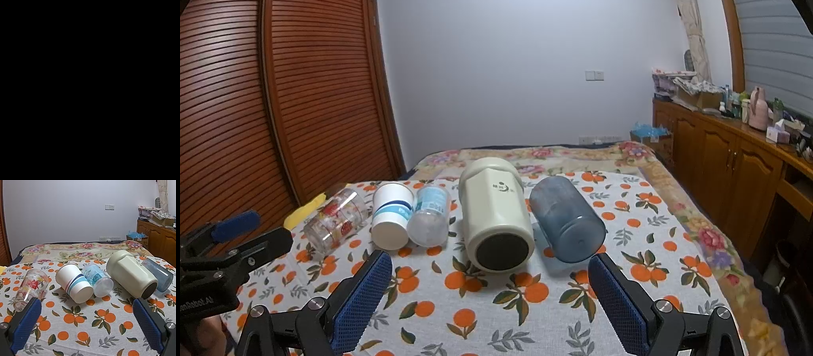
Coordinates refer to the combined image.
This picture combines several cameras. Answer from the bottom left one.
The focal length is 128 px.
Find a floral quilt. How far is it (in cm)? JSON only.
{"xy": [86, 249], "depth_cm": 134.7}
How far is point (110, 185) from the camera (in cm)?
190.2
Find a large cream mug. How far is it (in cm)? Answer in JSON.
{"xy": [132, 276], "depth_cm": 28.2}
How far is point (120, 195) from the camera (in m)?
2.001
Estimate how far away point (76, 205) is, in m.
1.991
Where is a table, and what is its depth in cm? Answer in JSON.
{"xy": [84, 338], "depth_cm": 20.4}
